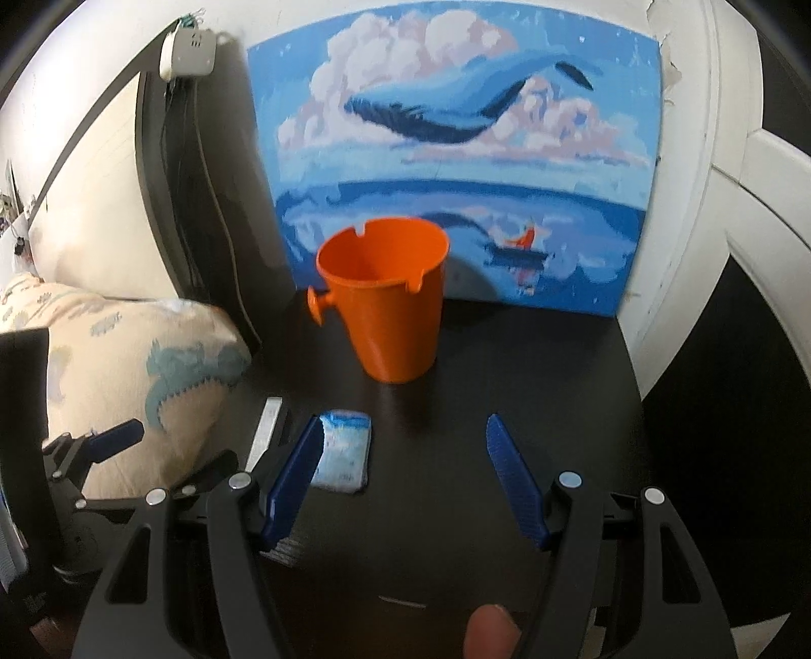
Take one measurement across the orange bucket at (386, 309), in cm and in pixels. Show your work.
Physical size: about 16.8 cm
Edges: (366, 371), (385, 218)
Size in pixels = sqrt((385 - 366)^2 + (371 - 218)^2) = 154 px
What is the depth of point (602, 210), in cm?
29.2
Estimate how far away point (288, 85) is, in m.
0.264
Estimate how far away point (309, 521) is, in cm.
24.6
